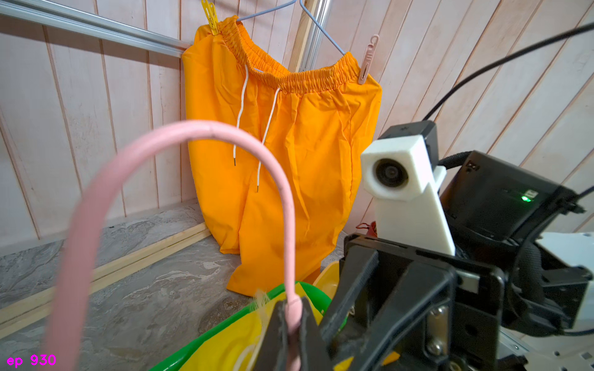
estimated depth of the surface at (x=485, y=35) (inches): 19
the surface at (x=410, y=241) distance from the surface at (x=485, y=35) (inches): 24
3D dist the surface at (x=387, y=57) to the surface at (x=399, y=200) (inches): 25
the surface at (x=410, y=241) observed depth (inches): 6
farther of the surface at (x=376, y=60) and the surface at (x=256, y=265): surface at (x=376, y=60)
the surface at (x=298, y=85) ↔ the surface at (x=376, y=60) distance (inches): 14
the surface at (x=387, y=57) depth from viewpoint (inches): 24
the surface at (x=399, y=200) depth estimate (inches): 5
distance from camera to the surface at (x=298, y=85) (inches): 16
